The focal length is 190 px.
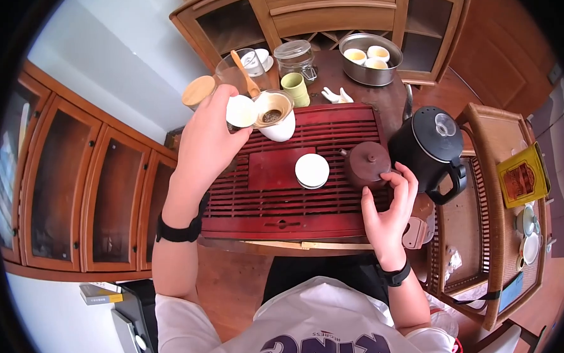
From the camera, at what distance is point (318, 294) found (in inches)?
13.52

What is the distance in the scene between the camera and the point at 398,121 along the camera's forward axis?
0.385 metres

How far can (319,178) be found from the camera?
0.296 meters

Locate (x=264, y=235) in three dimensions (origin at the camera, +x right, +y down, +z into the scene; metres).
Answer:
(-0.035, 0.113, 0.363)

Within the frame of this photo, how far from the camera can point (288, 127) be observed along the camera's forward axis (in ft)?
1.221

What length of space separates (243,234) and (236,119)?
9.05 inches

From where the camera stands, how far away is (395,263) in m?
0.248

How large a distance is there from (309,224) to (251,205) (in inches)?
4.87

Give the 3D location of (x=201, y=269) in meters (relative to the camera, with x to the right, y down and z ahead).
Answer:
(-0.536, 0.596, 1.089)

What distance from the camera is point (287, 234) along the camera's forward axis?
1.135 feet

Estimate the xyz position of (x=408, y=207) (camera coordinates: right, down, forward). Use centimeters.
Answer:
(19.0, 4.3, 24.3)

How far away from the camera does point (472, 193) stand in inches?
25.31

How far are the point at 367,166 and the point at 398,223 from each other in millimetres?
99

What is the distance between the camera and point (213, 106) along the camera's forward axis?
0.690 ft

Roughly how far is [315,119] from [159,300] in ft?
1.460

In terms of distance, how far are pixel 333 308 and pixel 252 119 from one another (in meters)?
0.362

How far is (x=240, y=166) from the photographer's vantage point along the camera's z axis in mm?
415
